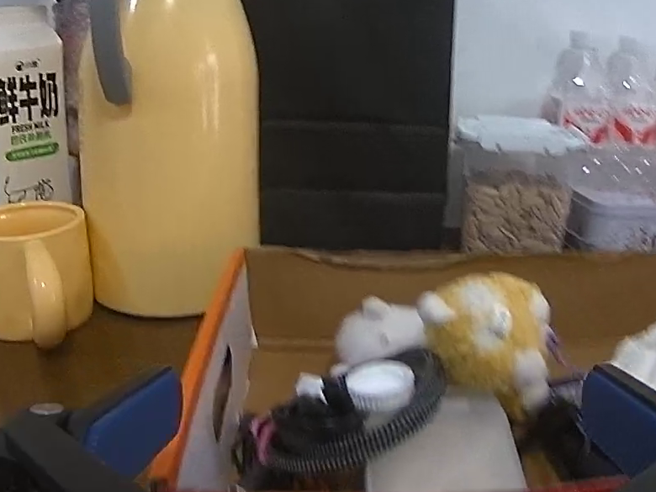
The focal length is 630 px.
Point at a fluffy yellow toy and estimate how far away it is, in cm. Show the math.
Location: (488, 327)
Opposite edges: (427, 346), (546, 346)
Span in the image = 546 - 427 = 119 px
Actual span ≈ 5.3 cm
Depth = focal length · actual span / span in the image = 630 · 5.3 / 119 = 28.1 cm
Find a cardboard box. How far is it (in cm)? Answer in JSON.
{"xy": [277, 308], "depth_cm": 39.2}
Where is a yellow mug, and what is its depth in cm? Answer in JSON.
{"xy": [30, 274], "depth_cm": 34.2}
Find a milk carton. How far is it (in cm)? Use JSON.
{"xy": [16, 54], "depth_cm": 44.9}
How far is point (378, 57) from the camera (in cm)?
54.4
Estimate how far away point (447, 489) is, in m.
0.22
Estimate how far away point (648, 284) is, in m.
0.41
